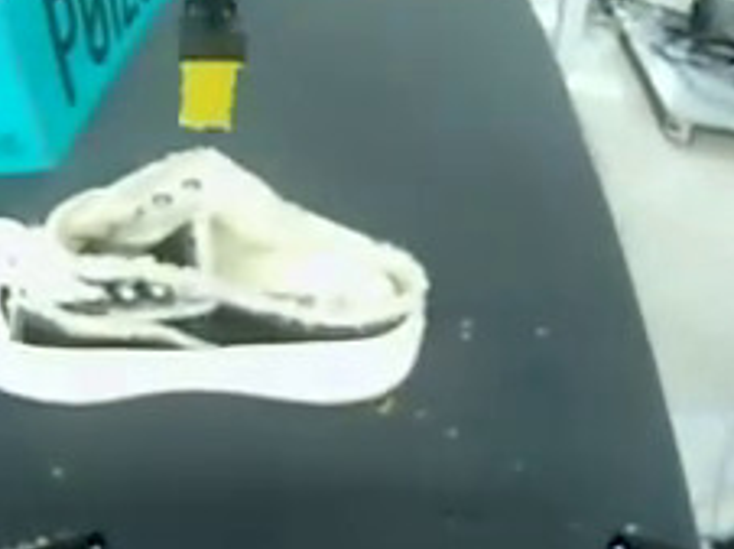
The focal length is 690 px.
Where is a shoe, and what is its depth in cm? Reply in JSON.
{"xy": [180, 274], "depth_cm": 29.4}
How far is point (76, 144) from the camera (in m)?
0.514
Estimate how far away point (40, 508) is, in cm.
30.8
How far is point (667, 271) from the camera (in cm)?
141.4
